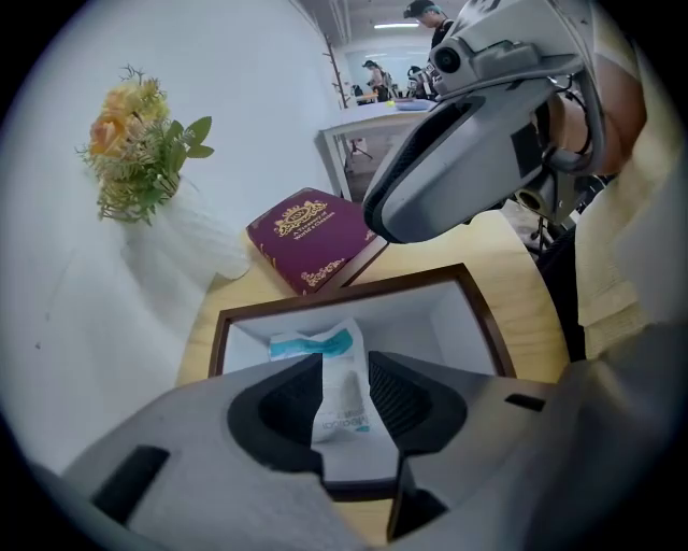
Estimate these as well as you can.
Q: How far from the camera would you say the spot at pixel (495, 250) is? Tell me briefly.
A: The spot at pixel (495, 250) appears at a camera distance of 213 mm.
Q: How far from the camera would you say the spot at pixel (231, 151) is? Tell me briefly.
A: The spot at pixel (231, 151) appears at a camera distance of 299 mm.
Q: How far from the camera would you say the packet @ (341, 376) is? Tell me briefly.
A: The packet @ (341, 376) appears at a camera distance of 130 mm.
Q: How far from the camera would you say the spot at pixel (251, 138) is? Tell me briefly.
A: The spot at pixel (251, 138) appears at a camera distance of 355 mm.
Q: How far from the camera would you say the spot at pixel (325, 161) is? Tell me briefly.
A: The spot at pixel (325, 161) appears at a camera distance of 1013 mm.
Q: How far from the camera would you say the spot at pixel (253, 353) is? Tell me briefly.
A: The spot at pixel (253, 353) appears at a camera distance of 132 mm.
